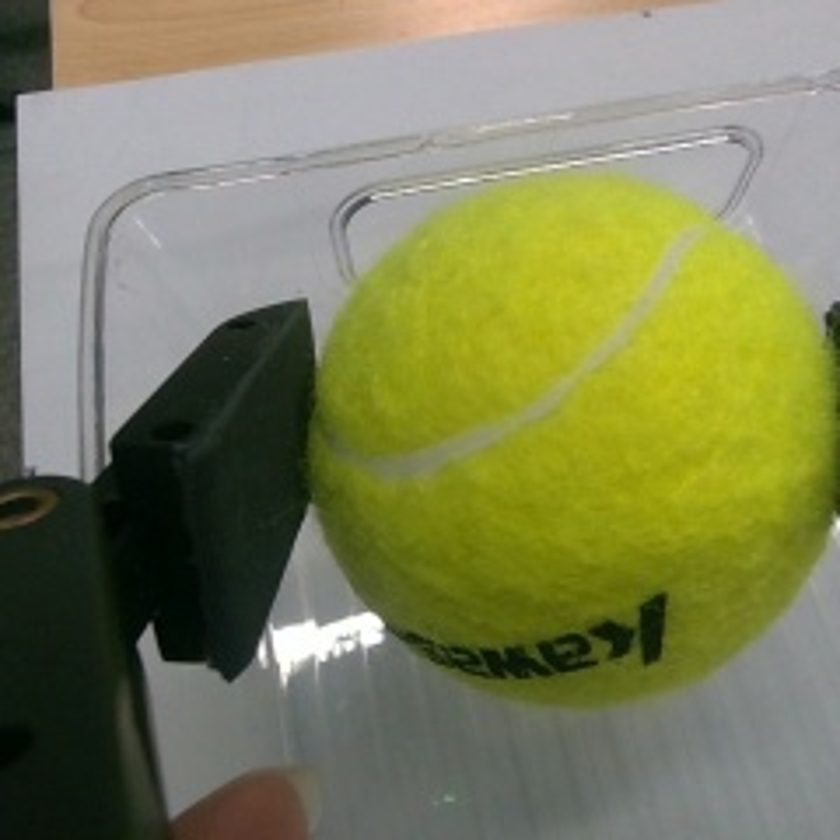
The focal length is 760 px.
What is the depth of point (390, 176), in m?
0.136
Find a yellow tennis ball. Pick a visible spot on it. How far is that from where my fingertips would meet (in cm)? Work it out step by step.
Where the fingertips would meet: pixel (550, 386), depth ~ 10.8 cm
Yellow tennis ball: pixel (572, 435), depth ~ 7.9 cm
Ahead = object depth - fingertip depth = 7.9 - 10.8 = -2.9 cm
Right of the fingertips ~ 0.1 cm
Down from the fingertips ~ 0.6 cm
Straight-line distance = sqrt(ahead**2 + right**2 + down**2) = sqrt((-2.9)**2 + 0.1**2 + 0.6**2) = 3.0 cm
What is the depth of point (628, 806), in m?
0.157
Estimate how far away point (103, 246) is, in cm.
12.4
